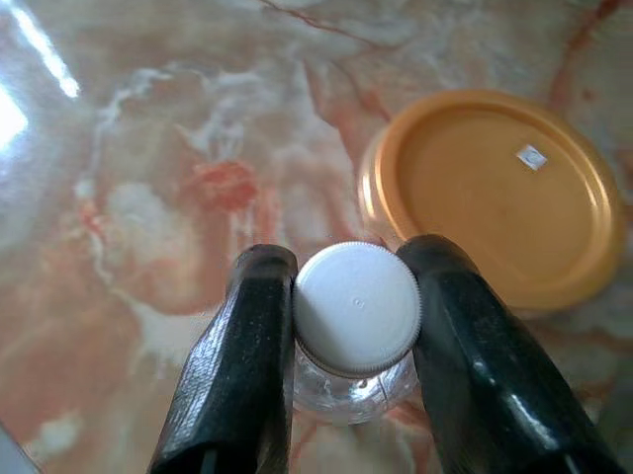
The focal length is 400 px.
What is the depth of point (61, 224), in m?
0.231
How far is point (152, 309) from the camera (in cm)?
21.5
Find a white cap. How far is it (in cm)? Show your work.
Location: (357, 293)
Opposite edges: (357, 242), (357, 376)
Apparent size = 376 − 242 = 134 px
Physical size ≈ 2.8 cm
Distance = focal length × physical size / apparent size = 400 × 2.8 / 134 = 8.4 cm
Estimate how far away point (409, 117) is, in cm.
21.7
